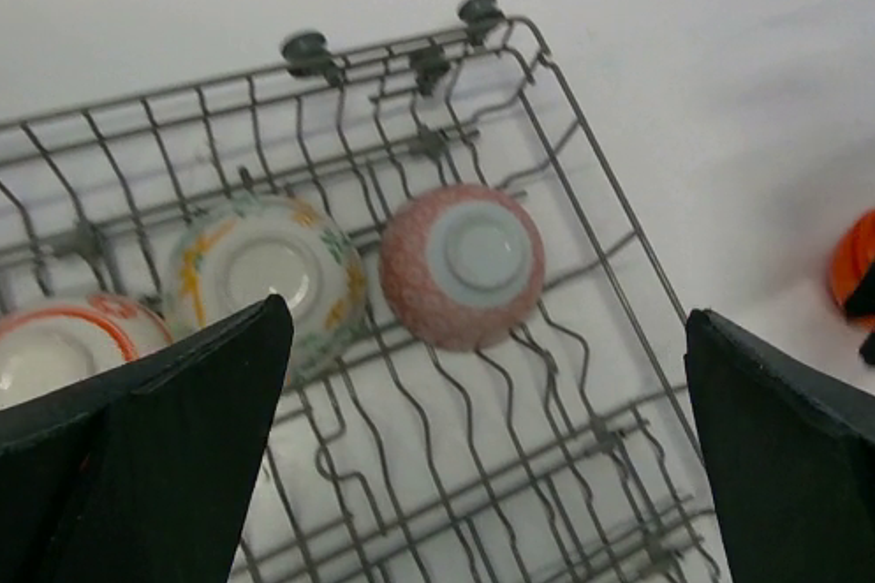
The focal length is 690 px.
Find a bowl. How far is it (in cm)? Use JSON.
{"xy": [463, 247], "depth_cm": 42.6}
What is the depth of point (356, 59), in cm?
53.2
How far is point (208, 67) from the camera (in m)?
0.49
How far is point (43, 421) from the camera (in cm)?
8.1
